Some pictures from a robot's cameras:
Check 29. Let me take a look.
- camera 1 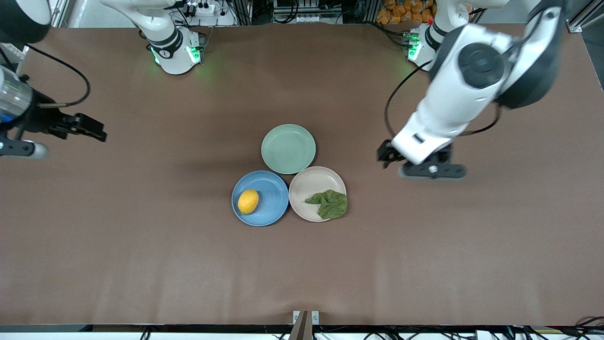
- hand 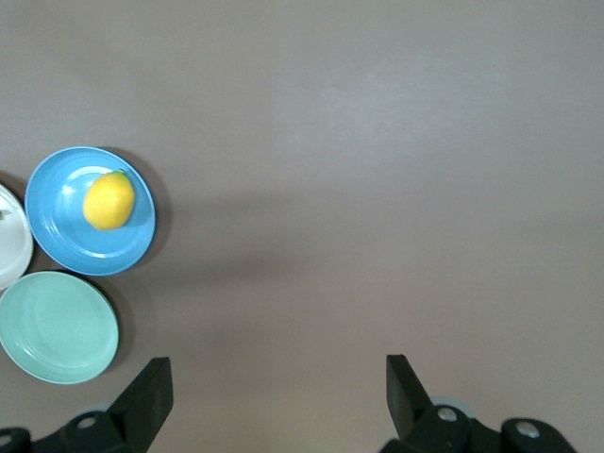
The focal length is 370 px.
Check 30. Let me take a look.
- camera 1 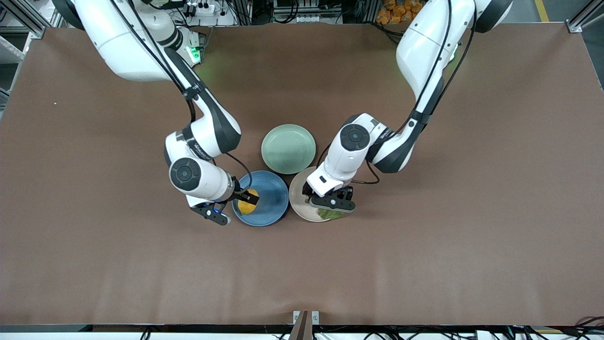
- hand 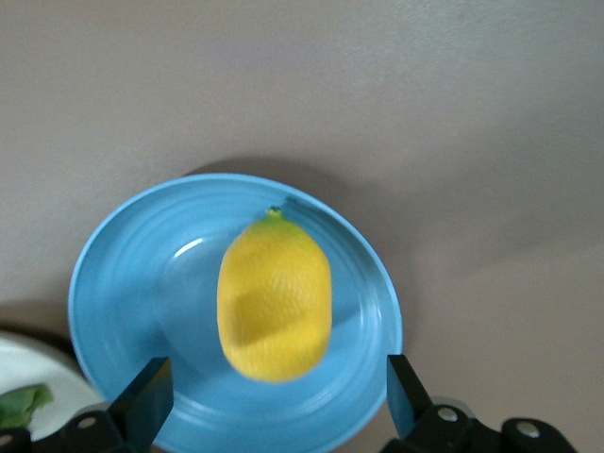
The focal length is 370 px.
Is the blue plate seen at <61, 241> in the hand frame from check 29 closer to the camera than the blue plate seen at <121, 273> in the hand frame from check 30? Nope
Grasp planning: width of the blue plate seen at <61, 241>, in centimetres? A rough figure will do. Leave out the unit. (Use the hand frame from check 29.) 20
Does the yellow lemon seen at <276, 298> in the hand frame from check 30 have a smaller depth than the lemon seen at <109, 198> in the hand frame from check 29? Yep
